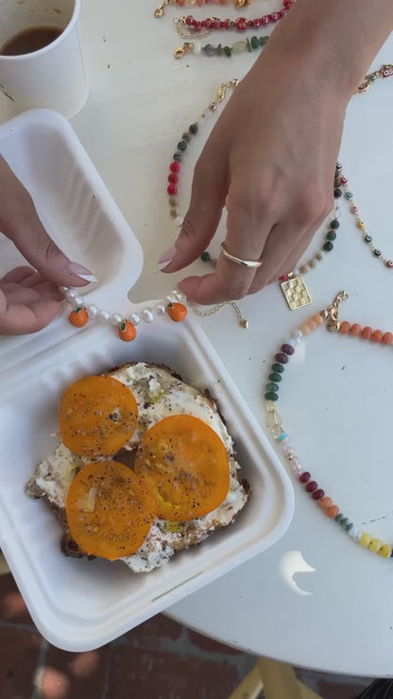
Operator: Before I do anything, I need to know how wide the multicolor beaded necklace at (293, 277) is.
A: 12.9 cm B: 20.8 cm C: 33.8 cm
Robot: A: 12.9 cm
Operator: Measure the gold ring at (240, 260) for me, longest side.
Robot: 2.0 cm.
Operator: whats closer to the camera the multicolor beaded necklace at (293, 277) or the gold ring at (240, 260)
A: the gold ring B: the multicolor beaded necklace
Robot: A: the gold ring
